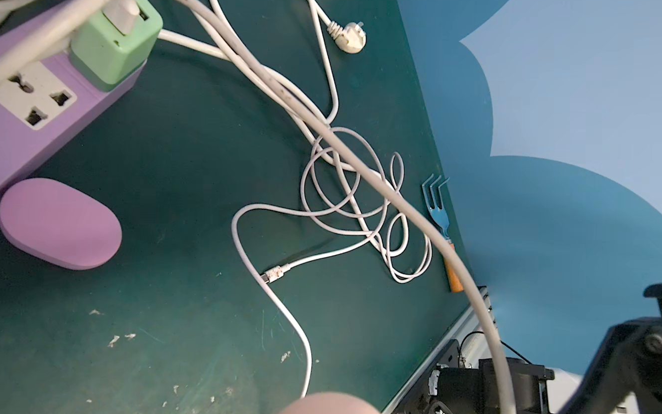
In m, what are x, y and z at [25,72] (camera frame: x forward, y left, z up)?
(0.191, 0.170, 0.069)

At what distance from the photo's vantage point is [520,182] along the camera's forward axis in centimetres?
63.2

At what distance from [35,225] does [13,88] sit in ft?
0.227

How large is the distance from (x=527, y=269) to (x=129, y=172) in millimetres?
678

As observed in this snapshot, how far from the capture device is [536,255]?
63.4cm

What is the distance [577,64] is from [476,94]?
0.149m

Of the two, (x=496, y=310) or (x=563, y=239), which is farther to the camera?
(x=496, y=310)

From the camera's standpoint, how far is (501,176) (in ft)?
2.123

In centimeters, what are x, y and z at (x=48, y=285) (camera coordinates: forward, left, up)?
(19.2, 16.8, -4.4)

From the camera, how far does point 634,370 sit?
0.444 ft

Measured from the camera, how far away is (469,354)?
57.3cm

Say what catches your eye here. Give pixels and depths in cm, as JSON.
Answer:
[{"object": "green adapter", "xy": [115, 42], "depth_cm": 19.1}, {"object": "purple oval case", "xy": [60, 224], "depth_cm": 18.7}]

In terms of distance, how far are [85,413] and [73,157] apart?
15.1 cm

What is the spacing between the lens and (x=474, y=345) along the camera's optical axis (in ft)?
1.966

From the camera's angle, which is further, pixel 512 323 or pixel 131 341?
pixel 512 323

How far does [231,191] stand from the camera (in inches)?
11.86

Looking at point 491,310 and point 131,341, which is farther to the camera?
point 491,310

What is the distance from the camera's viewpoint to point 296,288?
0.330 m
